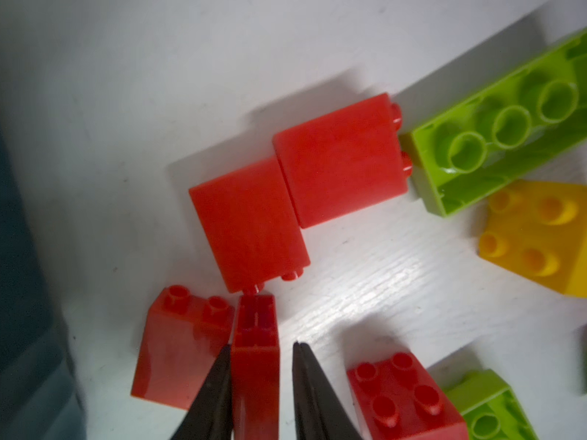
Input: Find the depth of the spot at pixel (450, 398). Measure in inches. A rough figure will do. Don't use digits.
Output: Five inches.
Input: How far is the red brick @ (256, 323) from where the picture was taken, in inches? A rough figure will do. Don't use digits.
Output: Three inches.
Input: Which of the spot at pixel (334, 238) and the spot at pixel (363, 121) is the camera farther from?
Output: The spot at pixel (334, 238).
